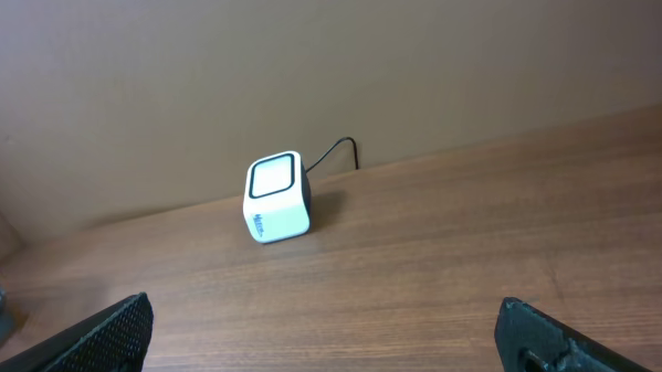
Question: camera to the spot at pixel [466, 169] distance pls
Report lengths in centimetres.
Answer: 52.6 centimetres.

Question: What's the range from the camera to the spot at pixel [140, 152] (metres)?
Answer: Roughly 0.711 metres from the viewpoint.

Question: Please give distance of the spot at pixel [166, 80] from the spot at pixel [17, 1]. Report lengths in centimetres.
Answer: My estimate is 27.9 centimetres.

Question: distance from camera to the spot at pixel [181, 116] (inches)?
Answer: Close to 25.7 inches.

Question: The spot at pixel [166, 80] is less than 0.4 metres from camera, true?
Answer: No.

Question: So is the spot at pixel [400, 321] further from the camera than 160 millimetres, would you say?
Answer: Yes.

